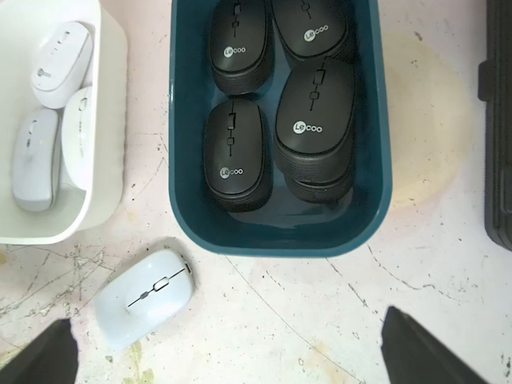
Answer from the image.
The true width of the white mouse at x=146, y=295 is 5.6 cm.
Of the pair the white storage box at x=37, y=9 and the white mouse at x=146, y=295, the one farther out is the white storage box.
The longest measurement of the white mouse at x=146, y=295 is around 10.5 cm.
